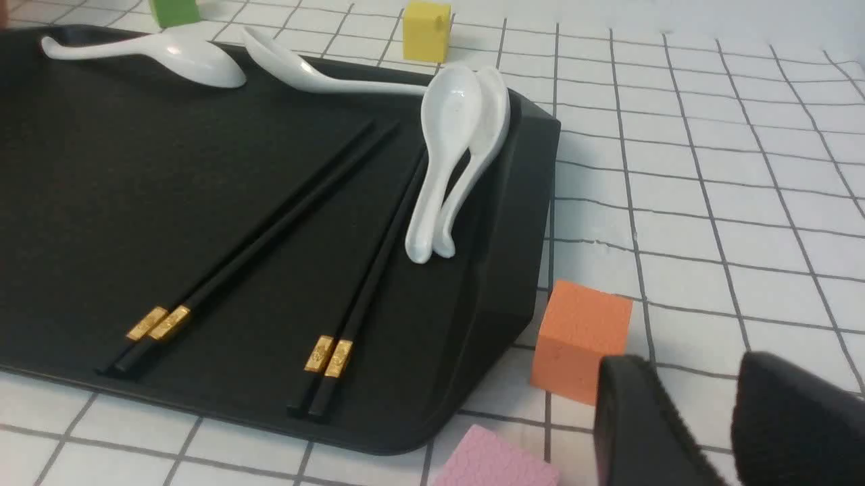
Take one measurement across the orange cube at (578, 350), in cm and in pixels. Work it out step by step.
Real span ≈ 4.7 cm
Endpoints: (565, 397), (596, 289)
Span in pixels = √((596 - 565)² + (397 - 289)²) = 112 px
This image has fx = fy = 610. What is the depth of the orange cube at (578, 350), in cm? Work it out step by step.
Distance = focal length × real span / span in pixels = 610 × 4.7 / 112 = 25.6 cm
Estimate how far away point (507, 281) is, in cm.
27.5
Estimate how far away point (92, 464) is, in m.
0.232
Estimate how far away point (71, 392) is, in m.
0.255
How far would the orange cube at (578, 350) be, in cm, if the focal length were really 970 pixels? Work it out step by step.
Distance = focal length × real span / span in pixels = 970 × 4.7 / 112 = 40.7 cm
